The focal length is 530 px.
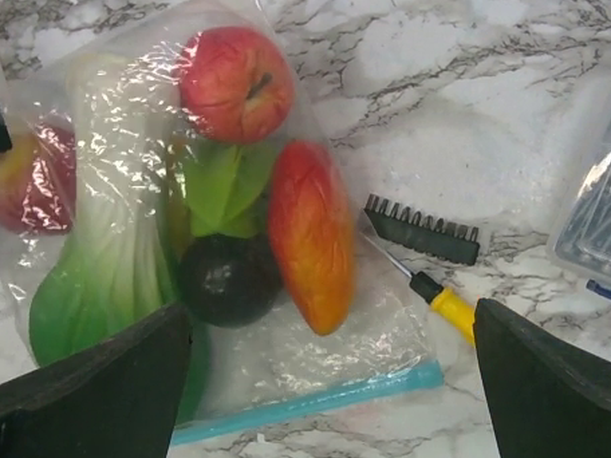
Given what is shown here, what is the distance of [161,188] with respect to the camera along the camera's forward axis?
11.51 inches

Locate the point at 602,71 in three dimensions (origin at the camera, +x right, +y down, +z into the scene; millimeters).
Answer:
(174, -93, 296)

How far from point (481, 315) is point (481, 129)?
0.691 feet

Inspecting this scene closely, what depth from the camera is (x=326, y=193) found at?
0.977 feet

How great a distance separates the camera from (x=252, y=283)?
0.310m

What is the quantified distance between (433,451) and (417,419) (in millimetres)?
22

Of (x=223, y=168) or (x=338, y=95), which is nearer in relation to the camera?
(x=223, y=168)

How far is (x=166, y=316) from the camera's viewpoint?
5.42 inches

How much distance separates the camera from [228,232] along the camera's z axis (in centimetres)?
30.0

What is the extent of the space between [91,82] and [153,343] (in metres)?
0.203

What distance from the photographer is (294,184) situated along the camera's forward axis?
0.976ft

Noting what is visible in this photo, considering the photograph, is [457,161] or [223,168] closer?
[223,168]

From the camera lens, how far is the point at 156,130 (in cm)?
28.6

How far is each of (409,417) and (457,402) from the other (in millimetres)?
33

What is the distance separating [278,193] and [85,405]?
0.700ft

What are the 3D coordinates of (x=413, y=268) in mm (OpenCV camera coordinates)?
(69, 25, 331)

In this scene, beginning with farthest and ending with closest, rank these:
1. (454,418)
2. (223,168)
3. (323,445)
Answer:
(323,445)
(454,418)
(223,168)

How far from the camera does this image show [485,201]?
0.316m

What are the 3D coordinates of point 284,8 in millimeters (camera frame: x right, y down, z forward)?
(-14, -150, 365)

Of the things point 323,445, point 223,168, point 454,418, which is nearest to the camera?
point 223,168

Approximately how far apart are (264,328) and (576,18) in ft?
0.912

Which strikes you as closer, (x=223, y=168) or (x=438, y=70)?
(x=223, y=168)

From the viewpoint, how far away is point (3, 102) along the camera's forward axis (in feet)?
1.405
